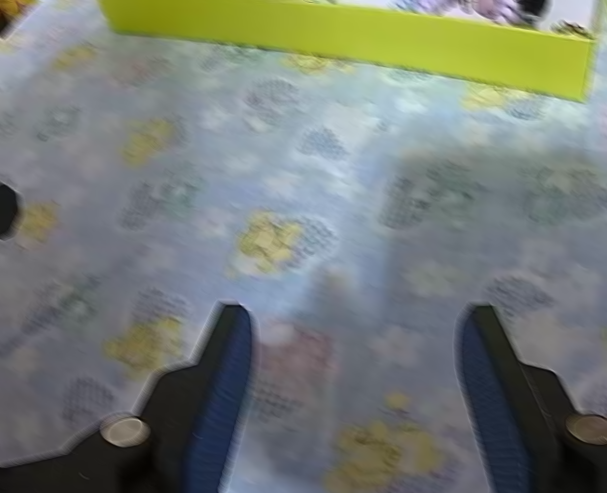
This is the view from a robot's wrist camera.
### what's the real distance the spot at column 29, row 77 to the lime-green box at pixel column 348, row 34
around 21.0 centimetres

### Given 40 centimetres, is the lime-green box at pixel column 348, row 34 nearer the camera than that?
yes

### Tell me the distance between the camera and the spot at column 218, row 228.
around 21.8 centimetres

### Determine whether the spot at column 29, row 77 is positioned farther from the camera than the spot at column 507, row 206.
yes

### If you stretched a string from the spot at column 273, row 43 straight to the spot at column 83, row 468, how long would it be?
around 23.6 centimetres

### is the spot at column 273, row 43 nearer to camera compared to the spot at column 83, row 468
no

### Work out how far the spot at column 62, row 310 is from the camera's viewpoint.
around 21.3 centimetres

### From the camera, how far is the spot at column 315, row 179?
around 22.1 centimetres

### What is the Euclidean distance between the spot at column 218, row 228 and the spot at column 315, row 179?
around 4.2 centimetres

